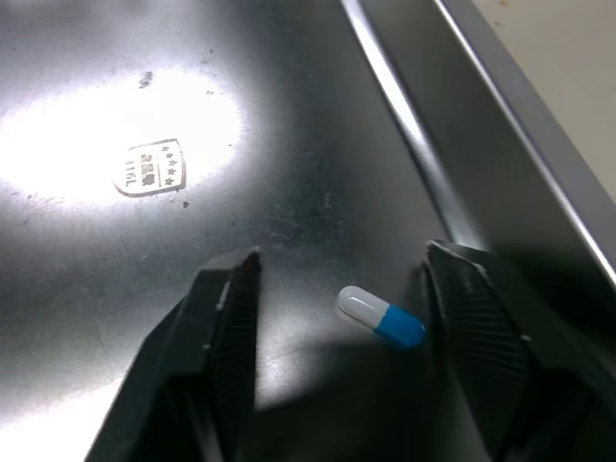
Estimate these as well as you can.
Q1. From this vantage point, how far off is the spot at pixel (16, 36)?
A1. 0.135 m

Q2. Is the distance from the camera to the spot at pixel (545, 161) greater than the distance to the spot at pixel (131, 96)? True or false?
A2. false

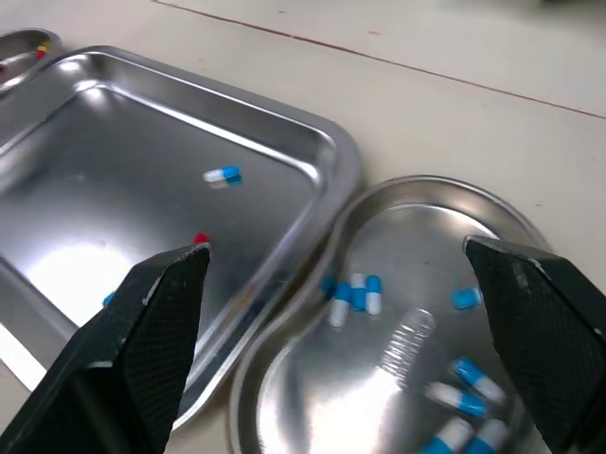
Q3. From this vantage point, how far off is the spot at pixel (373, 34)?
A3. 0.309 m

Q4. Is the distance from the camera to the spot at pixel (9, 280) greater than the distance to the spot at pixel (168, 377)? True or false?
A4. true

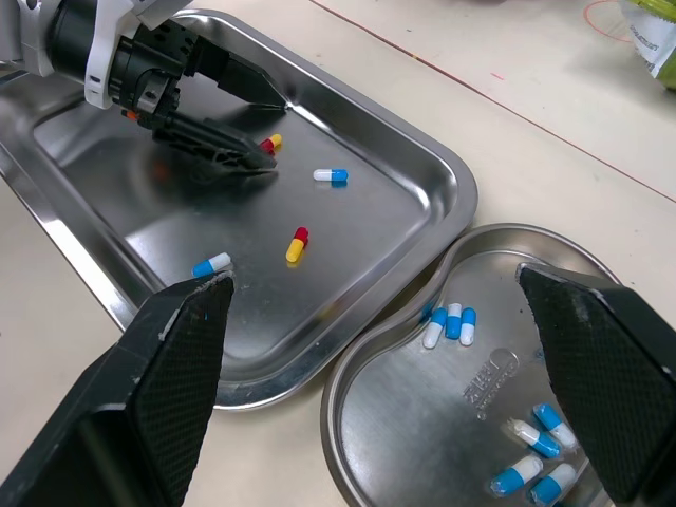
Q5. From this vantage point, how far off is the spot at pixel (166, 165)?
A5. 0.276 m

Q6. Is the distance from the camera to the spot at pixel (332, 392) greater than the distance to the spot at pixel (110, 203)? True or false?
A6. false

